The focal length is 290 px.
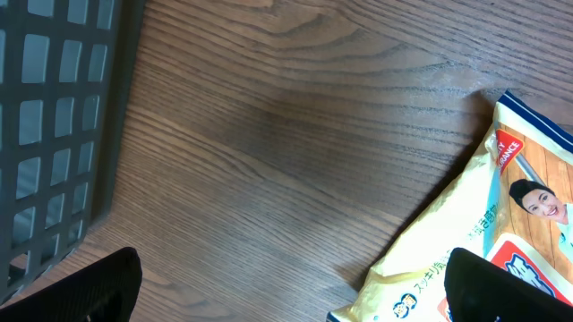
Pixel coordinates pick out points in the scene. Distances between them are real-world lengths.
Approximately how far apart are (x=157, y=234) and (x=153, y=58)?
0.549ft

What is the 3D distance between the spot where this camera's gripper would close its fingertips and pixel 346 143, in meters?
0.15

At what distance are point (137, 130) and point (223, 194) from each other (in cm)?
10.0

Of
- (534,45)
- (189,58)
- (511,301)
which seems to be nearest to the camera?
(511,301)

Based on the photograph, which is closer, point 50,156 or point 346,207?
point 50,156

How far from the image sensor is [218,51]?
0.23 m

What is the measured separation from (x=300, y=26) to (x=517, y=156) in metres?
0.17

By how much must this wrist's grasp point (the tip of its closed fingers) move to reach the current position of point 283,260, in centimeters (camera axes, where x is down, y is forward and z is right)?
(5.6, 16.9, -0.3)

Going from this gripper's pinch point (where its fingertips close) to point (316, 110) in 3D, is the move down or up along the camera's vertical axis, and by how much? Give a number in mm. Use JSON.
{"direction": "up", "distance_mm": 74}

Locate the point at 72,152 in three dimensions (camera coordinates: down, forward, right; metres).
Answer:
(-0.007, 0.204, -0.153)

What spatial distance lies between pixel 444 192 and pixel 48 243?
0.30 m

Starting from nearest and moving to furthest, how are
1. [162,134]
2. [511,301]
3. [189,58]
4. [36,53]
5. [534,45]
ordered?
[511,301] < [36,53] < [534,45] < [189,58] < [162,134]

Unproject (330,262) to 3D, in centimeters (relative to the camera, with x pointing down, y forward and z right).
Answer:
(8.8, 25.4, 3.7)

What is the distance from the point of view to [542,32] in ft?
0.60

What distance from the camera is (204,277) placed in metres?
0.29

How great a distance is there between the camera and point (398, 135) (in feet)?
0.71

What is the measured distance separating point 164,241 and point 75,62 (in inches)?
7.07

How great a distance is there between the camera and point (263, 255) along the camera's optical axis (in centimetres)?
26.7

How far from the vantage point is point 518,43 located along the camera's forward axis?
18.8cm

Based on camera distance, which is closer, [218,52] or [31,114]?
[31,114]

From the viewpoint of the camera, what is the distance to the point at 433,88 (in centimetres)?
20.5

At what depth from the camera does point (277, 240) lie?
0.26 metres

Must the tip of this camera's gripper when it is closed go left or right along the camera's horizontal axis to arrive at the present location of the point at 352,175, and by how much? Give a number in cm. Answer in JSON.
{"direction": "right", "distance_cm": 5.2}

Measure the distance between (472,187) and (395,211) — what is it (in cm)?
5.7

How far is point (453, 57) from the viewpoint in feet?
0.65

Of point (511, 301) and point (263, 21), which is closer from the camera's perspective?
point (511, 301)

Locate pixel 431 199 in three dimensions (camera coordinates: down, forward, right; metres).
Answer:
(0.029, 0.223, 0.110)
